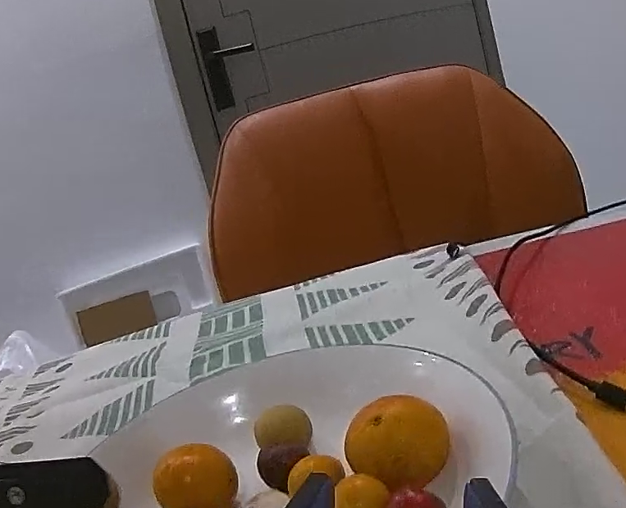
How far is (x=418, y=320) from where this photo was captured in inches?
15.73

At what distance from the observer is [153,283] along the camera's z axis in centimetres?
174.7

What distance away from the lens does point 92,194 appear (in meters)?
1.702

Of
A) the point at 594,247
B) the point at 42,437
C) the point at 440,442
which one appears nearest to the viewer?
the point at 440,442

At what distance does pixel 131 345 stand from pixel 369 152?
423 millimetres

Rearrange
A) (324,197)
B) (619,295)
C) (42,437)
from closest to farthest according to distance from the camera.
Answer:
(619,295) → (42,437) → (324,197)

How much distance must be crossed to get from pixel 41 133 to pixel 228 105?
0.557m

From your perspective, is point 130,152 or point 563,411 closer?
point 563,411

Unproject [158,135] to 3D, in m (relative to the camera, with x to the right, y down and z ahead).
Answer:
(-0.436, -0.339, 1.673)

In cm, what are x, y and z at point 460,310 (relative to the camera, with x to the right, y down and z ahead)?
(9.3, 3.5, 37.9)

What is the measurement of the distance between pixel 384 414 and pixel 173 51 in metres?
1.575

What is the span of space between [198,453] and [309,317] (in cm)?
21.0

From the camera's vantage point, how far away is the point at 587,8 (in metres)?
1.076

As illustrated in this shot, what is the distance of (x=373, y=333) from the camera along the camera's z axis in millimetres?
401

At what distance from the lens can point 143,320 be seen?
175.4 cm

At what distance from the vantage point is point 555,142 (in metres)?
0.736

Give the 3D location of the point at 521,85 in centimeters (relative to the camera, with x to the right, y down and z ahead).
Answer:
(54.8, -47.2, 155.8)

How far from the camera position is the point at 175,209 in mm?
1727

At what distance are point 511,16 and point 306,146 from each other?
99.6cm

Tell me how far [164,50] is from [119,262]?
0.621 m

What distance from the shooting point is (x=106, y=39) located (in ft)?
5.229

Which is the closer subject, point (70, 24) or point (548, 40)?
point (548, 40)

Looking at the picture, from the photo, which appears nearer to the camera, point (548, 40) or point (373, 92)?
point (373, 92)
